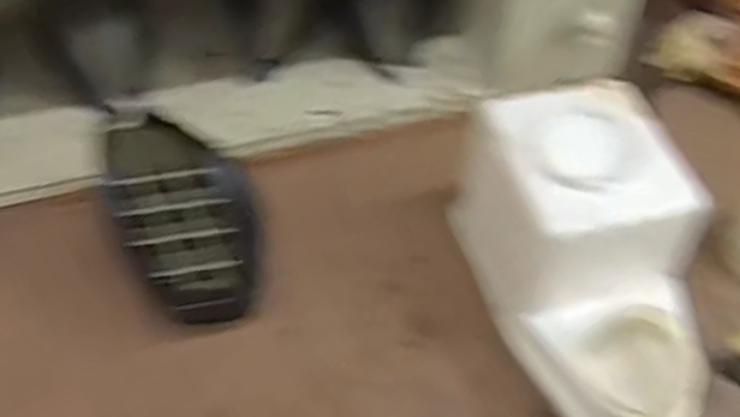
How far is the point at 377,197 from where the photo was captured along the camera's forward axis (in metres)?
0.614

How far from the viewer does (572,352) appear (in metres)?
0.504

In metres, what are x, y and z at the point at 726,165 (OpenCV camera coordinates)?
(0.275, -0.033, 0.656)

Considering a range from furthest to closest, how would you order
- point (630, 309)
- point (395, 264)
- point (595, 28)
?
point (595, 28) → point (395, 264) → point (630, 309)

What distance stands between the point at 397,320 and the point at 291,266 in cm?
8.0

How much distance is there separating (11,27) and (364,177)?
11.76 inches

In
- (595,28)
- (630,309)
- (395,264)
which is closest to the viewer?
(630,309)

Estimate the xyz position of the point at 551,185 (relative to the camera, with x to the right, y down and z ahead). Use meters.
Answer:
(0.104, -0.013, 0.486)

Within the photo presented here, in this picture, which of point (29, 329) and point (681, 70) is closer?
point (29, 329)

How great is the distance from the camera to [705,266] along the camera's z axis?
59.1 centimetres

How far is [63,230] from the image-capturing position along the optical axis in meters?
0.585

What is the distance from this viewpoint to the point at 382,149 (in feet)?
2.112

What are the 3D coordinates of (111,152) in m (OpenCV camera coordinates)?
(-0.164, -0.036, 0.547)

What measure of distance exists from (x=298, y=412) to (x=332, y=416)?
0.068 ft

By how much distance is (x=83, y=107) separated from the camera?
669 mm

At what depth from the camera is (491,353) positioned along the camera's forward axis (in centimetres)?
53.8

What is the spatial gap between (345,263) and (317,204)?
0.163ft

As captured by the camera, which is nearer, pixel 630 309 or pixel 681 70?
pixel 630 309

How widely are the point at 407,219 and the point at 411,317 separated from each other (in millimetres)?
81

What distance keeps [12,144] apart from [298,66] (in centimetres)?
22.7

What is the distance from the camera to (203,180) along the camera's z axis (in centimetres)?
55.9

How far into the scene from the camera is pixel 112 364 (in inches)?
20.87
